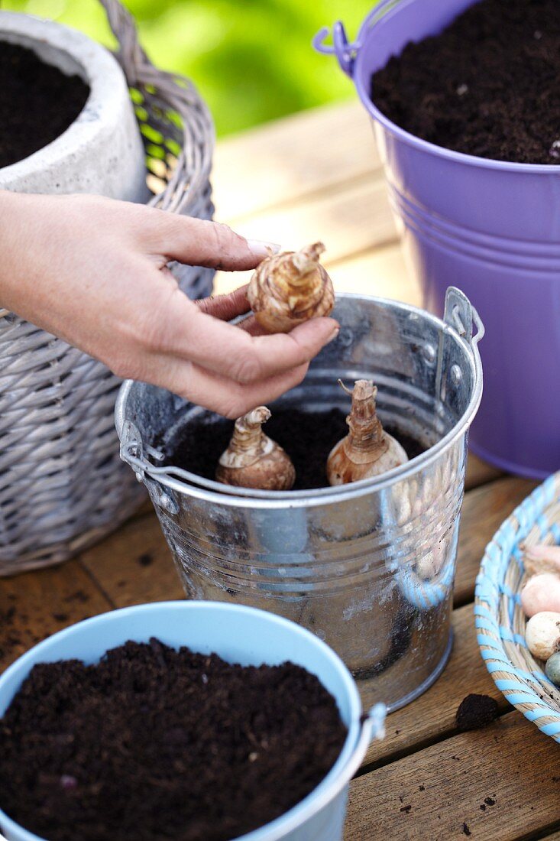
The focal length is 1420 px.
The length of the metal bucket rim at (317,495) is what?
Options: 16 cm | 43 cm | 27 cm
=> 16 cm
